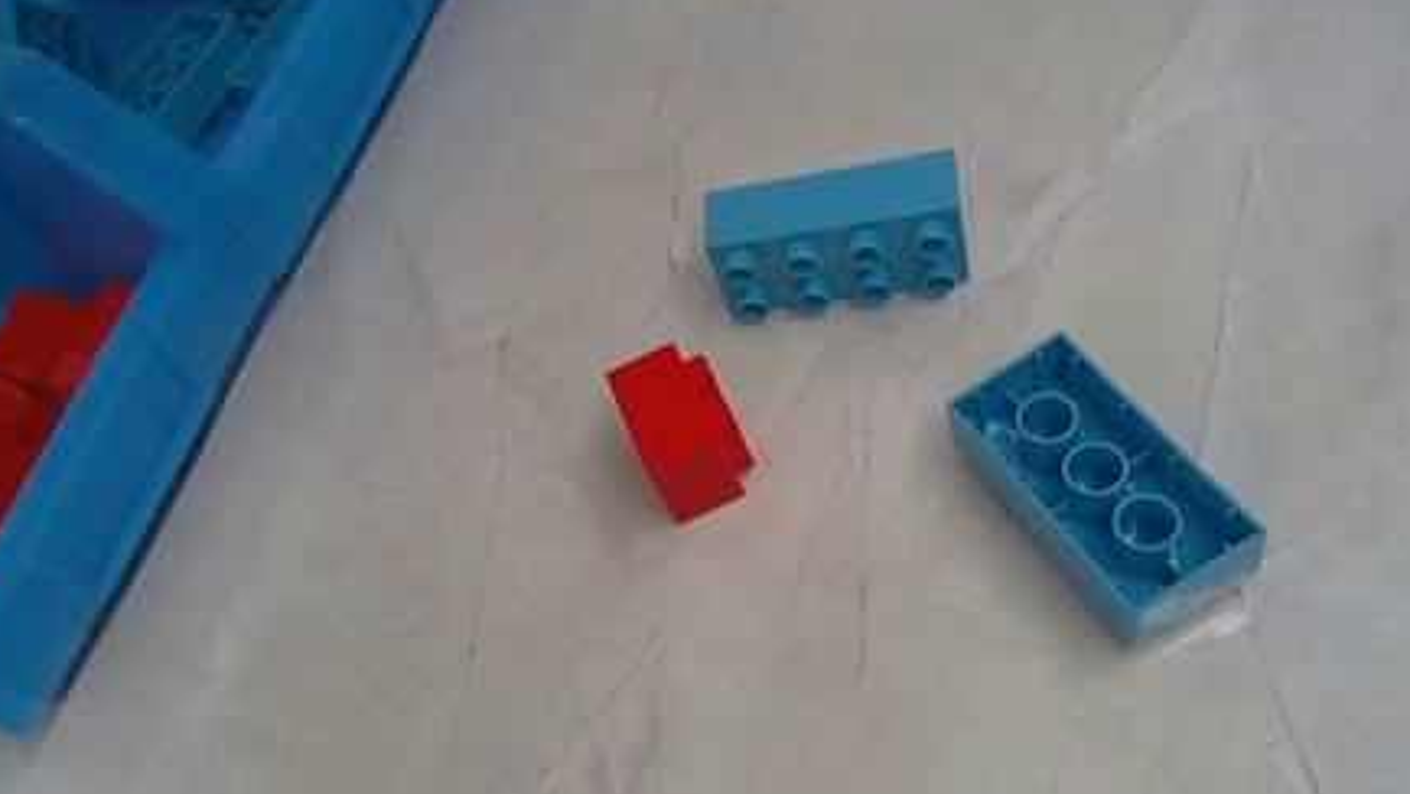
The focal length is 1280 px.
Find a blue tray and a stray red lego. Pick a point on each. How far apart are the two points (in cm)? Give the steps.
Blue tray: pixel (118, 525), depth ≈ 36.0 cm
Stray red lego: pixel (678, 431), depth ≈ 30.7 cm
Offset in the image plane ≈ 15.3 cm
Depth offset = 36.0 - 30.7 = 5.3 cm
Total distance = √(offset in the image plane² + depth offset²) = √(15.3² + 5.3²) = 16.2 cm
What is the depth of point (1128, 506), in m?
0.267
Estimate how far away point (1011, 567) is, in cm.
29.1
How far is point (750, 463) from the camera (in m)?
0.318
